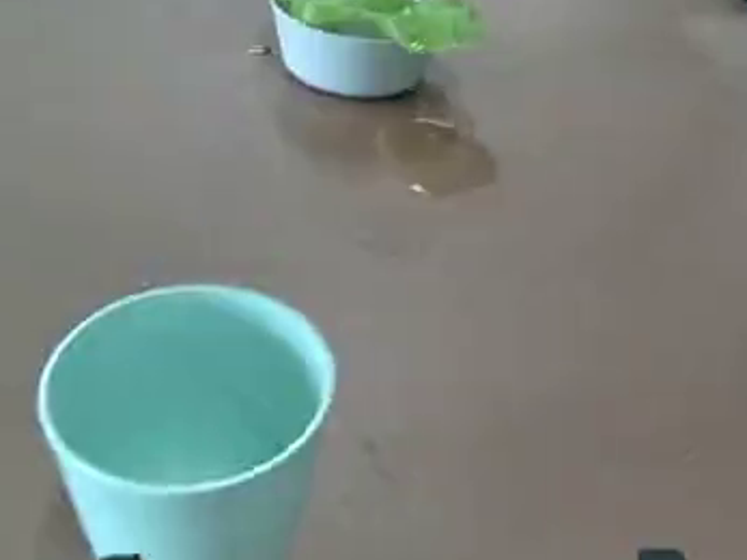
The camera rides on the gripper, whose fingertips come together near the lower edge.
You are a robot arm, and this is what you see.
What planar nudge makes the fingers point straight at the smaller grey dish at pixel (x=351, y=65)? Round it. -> Adjust 5 centimetres to the left and 14 centimetres up.
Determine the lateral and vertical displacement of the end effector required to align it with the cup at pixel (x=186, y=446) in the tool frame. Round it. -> The sideways and vertical offset from the gripper's axis to the cup at pixel (x=186, y=446) is 8 centimetres to the left and 2 centimetres down.
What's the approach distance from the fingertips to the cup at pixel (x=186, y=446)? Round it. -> That'd be 12 centimetres.
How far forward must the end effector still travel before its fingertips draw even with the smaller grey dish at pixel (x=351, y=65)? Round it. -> About 39 centimetres, forward only.
